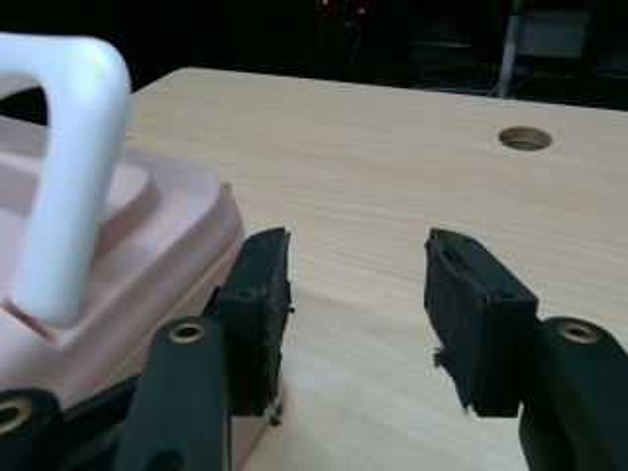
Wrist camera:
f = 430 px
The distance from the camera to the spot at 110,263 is 13 centimeters.
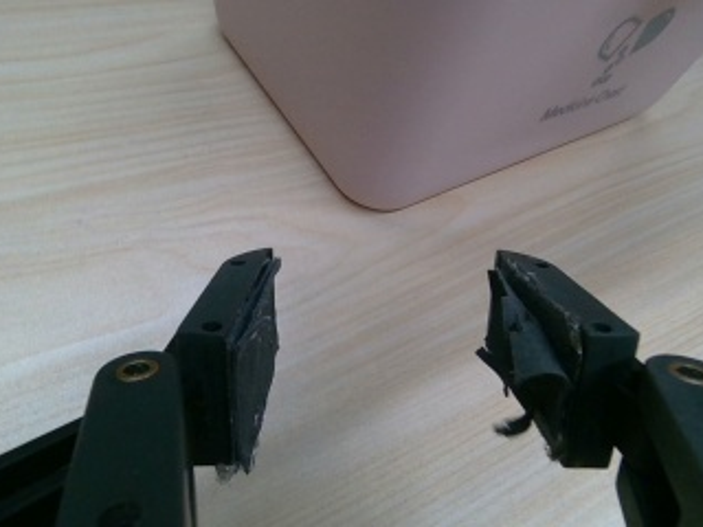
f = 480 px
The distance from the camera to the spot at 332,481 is 13 centimeters.
